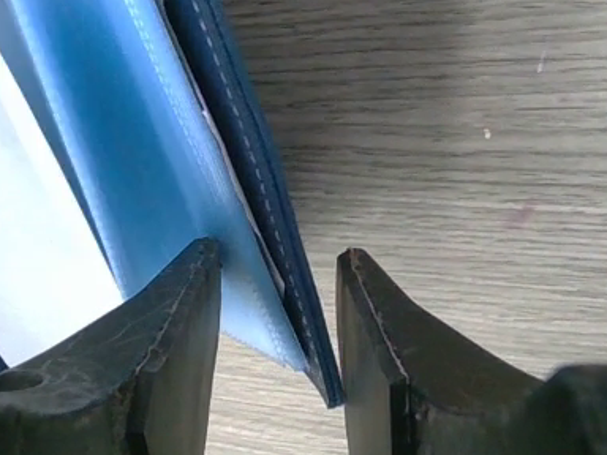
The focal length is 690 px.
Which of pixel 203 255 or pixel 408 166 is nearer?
pixel 203 255

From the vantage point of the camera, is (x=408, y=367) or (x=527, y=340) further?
(x=527, y=340)

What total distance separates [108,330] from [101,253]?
0.055m

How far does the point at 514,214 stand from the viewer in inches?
6.58

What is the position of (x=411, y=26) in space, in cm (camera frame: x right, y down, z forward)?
(2.4, -4.5, 15.1)

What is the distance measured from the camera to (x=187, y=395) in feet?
0.340

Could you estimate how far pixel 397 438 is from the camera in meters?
0.070

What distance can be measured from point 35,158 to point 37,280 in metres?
0.027

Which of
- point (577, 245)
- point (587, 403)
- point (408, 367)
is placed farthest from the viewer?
point (577, 245)

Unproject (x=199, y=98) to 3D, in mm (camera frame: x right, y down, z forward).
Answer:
(-18, -22, 117)

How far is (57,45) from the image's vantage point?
12.9 cm

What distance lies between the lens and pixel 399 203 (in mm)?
175

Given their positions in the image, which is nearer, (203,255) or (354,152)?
(203,255)

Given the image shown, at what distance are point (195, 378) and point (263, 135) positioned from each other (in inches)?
1.62

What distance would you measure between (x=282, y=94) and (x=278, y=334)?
0.207 feet

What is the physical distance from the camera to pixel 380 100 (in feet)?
0.532

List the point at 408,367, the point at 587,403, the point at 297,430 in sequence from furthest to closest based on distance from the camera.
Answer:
the point at 297,430 > the point at 408,367 > the point at 587,403

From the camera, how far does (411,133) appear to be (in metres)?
0.164

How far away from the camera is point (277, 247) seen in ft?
0.398

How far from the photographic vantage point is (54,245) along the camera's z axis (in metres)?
0.144

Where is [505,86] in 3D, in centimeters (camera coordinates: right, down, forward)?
(4.5, -3.2, 15.2)

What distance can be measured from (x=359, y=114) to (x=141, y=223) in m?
0.059

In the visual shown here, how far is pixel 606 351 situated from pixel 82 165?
137 mm
